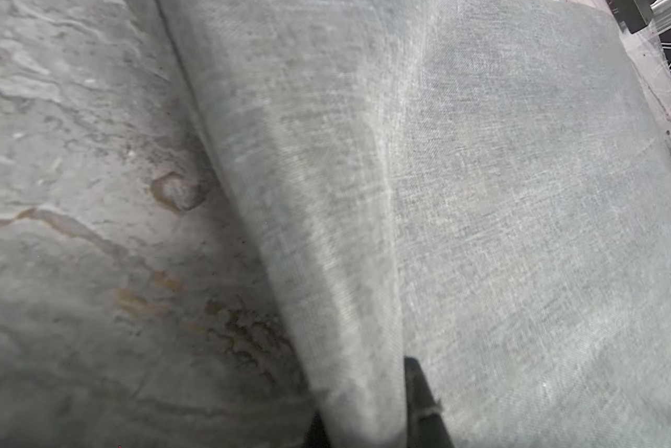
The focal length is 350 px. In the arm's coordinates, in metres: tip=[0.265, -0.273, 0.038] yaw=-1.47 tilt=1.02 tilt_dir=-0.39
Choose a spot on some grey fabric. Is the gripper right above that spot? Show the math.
Grey fabric: at (432, 137)
Going straight down, the gripper lands at: (332, 380)
Error right in the image ~ 0.010 m
Error up in the image ~ 0.070 m
Image right, in the arm's axes = (cos(yaw), sin(yaw)) = (cos(-1.47), sin(-1.47)) = (0.101, -0.995)
Image up, in the arm's axes = (-sin(yaw), cos(yaw)) = (0.995, 0.101)
Move = error right * image right + error up * image up = 0.010 * (0.101, -0.995) + 0.070 * (0.995, 0.101) = (0.071, -0.003) m
New position = tip + move = (0.265, -0.273) + (0.071, -0.003) = (0.336, -0.276) m
Length of the move = sqrt(0.071**2 + (-0.003)**2) = 0.071 m
Lined up (within 0.02 m)? 0.071 >= 0.02, so no
